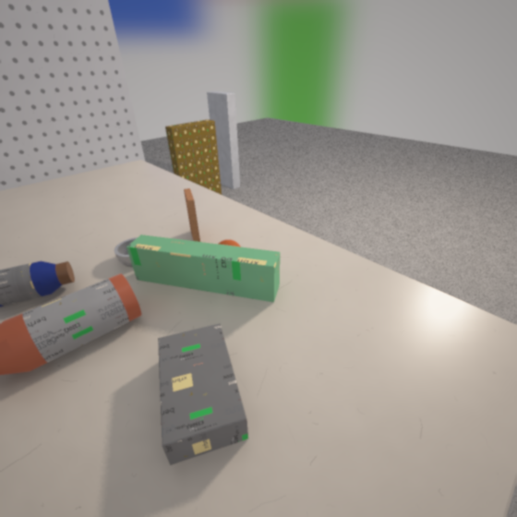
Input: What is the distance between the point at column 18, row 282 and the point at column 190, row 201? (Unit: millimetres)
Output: 243 millimetres
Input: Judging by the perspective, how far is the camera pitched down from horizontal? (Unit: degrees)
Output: 34 deg
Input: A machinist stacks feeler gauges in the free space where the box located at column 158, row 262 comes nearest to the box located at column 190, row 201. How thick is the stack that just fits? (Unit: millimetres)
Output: 73 millimetres
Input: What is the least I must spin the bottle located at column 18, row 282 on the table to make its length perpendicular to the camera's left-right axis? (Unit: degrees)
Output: 66 deg
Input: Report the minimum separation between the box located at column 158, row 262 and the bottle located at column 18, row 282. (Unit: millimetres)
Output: 79 millimetres
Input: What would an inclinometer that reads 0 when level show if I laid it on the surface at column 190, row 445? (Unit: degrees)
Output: 90 deg
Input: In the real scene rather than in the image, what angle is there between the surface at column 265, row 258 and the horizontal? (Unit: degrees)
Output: 0 deg
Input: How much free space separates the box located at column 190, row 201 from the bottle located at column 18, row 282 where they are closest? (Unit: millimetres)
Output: 178 millimetres
